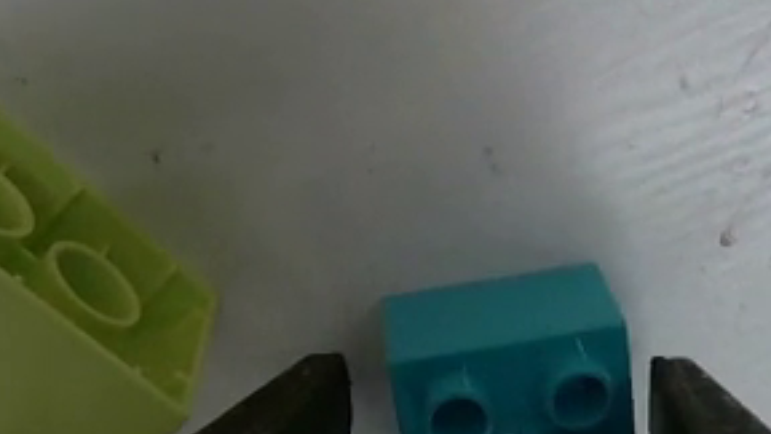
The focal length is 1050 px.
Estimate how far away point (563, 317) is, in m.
0.138
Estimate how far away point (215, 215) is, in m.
0.140
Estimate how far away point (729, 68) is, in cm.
14.3
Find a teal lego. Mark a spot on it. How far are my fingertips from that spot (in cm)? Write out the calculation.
Where the fingertips would meet: at (491, 378), depth: about 14.9 cm
Teal lego: at (509, 371), depth: about 13.4 cm
Forward = object depth - fingertip depth = 13.4 - 14.9 = -1.5 cm
Right of the fingertips: about 0.3 cm
Down from the fingertips: about -0.3 cm
Distance = sqrt(forward^2 + right^2 + down^2) = sqrt((-1.5)^2 + 0.3^2 + (-0.3)^2) = 1.6 cm
